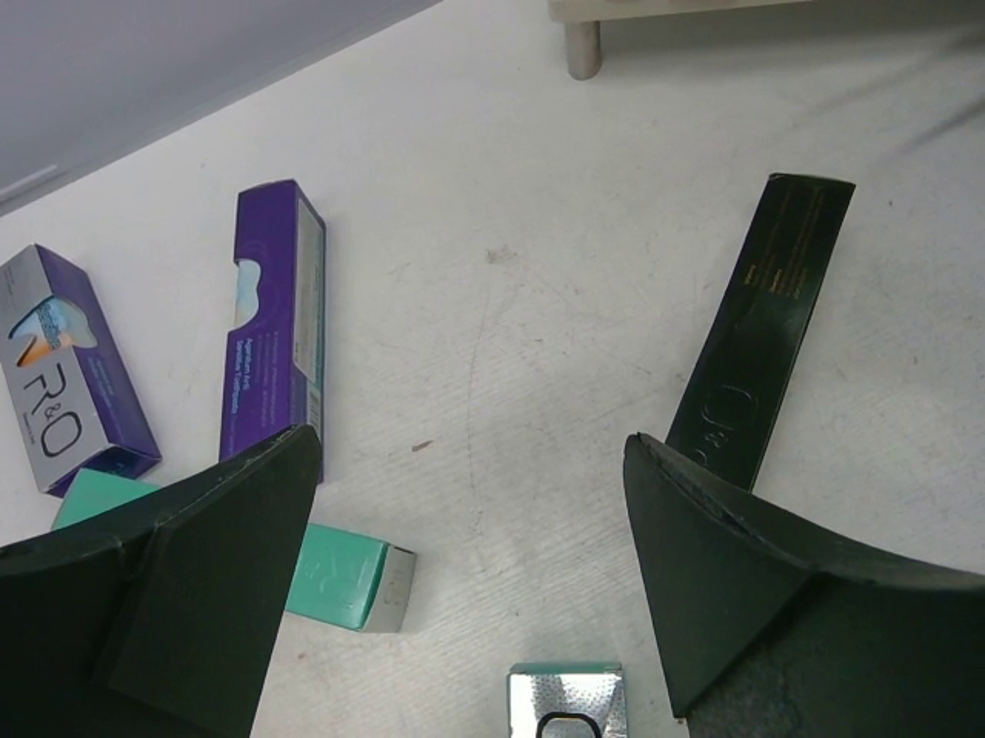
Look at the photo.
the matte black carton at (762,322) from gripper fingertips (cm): 18.9
